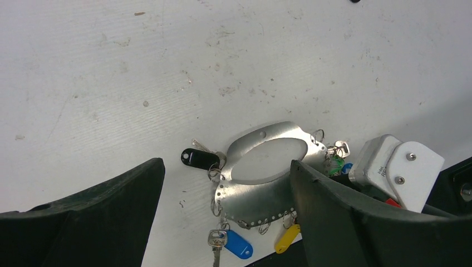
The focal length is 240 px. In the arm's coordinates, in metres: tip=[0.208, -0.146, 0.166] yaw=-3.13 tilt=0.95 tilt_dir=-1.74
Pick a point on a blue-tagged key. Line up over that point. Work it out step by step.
Blue-tagged key: at (238, 246)
Spot straight below the gripper: (201, 154)
Gap right in the image ≈ 0.049 m
Gap up in the image ≈ -0.119 m
Image right, in the arm's axes = (cos(yaw), sin(yaw)) = (cos(-3.13), sin(-3.13)) = (-1.000, -0.012)
Image up, in the arm's axes = (-sin(yaw), cos(yaw)) = (0.012, -1.000)
Move = gap right × image right + gap up × image up = 0.049 × (-1.000, -0.012) + (-0.119) × (0.012, -1.000) = (-0.050, 0.118) m
New position = tip + move = (0.208, -0.146) + (-0.050, 0.118) = (0.158, -0.028) m
Length of the move = √((-0.050)² + 0.118²) = 0.128 m
Lined up before moving (within 0.02 m)? 0.128 ≥ 0.02, so no
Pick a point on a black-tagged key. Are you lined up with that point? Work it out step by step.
Black-tagged key: at (197, 158)
Spot straight below the gripper: (201, 154)
Gap right in the image ≈ -0.005 m
Gap up in the image ≈ -0.006 m
Image right, in the arm's axes = (cos(yaw), sin(yaw)) = (cos(-3.13), sin(-3.13)) = (-1.000, -0.012)
Image up, in the arm's axes = (-sin(yaw), cos(yaw)) = (0.012, -1.000)
Move = gap right × image right + gap up × image up = -0.005 × (-1.000, -0.012) + (-0.006) × (0.012, -1.000) = (0.005, 0.006) m
New position = tip + move = (0.208, -0.146) + (0.005, 0.006) = (0.213, -0.140) m
Length of the move = √(0.005² + 0.006²) = 0.008 m
Lined up (within 0.02 m)? 0.008 < 0.02, so yes
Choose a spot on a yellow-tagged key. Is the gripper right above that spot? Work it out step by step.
Yellow-tagged key: at (287, 238)
Spot straight below the gripper: (201, 154)
Gap right in the image ≈ 0.117 m
Gap up in the image ≈ -0.113 m
Image right, in the arm's axes = (cos(yaw), sin(yaw)) = (cos(-3.13), sin(-3.13)) = (-1.000, -0.012)
Image up, in the arm's axes = (-sin(yaw), cos(yaw)) = (0.012, -1.000)
Move = gap right × image right + gap up × image up = 0.117 × (-1.000, -0.012) + (-0.113) × (0.012, -1.000) = (-0.118, 0.112) m
New position = tip + move = (0.208, -0.146) + (-0.118, 0.112) = (0.090, -0.034) m
Length of the move = √((-0.118)² + 0.112²) = 0.163 m
Lined up (within 0.02 m)? 0.163 ≥ 0.02, so no
